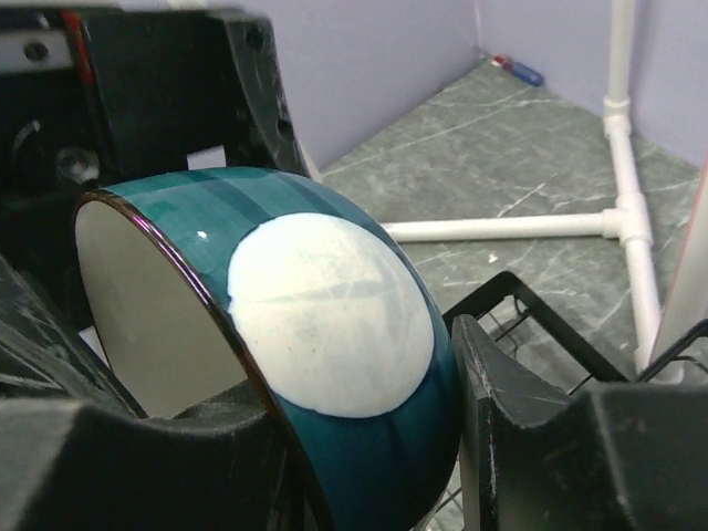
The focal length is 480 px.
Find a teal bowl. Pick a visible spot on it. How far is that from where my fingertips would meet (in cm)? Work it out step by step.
Where the fingertips would meet: pixel (407, 323), depth ≈ 14.9 cm
Teal bowl: pixel (252, 282), depth ≈ 8.0 cm
Ahead = object depth − fingertip depth = 8.0 − 14.9 = -6.9 cm
Right of the fingertips ≈ -2.3 cm
Down from the fingertips ≈ -1.5 cm
Total distance = √(ahead² + right² + down²) = √((-6.9)² + (-2.3)² + (-1.5)²) = 7.4 cm
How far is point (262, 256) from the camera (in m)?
0.083
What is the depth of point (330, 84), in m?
0.711
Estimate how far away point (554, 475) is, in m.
0.048
